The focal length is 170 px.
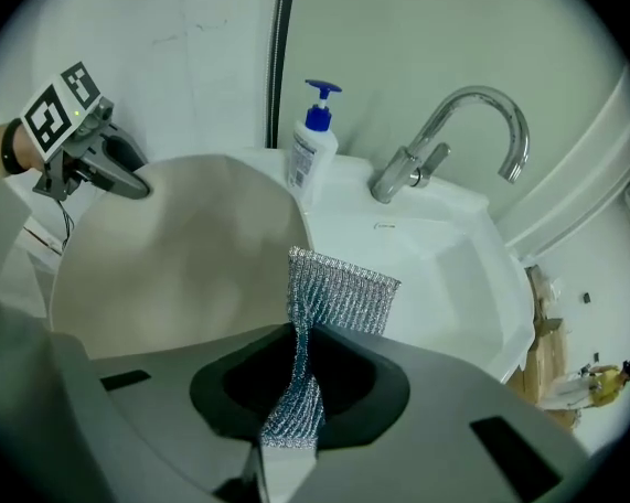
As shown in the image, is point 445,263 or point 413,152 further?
point 445,263

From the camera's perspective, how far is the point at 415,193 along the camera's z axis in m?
0.355

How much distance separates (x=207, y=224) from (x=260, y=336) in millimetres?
208

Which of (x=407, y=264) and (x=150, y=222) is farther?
(x=407, y=264)

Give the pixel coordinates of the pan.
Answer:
(172, 257)

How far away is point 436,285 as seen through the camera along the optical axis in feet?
1.311

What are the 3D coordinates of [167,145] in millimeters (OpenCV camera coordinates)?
(-265, -191, 203)

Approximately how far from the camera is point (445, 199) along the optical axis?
383 mm

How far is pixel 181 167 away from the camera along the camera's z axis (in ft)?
0.564

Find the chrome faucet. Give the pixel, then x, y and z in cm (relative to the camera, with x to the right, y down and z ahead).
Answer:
(397, 173), at (14.8, -13.7, 26.4)

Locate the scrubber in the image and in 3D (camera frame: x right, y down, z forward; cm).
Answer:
[332,291], at (1.2, 2.8, 11.2)

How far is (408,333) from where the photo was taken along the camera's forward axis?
0.331 m

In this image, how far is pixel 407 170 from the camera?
0.822ft

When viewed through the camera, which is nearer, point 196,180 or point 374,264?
point 196,180

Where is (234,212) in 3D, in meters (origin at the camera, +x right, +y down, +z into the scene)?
(-0.110, -0.054, 0.210)

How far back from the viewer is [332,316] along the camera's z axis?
109 millimetres

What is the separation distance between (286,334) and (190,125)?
330 millimetres

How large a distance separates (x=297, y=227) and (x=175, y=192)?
0.193 m

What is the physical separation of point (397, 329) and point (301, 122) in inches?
16.43

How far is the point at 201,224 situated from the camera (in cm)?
21.8
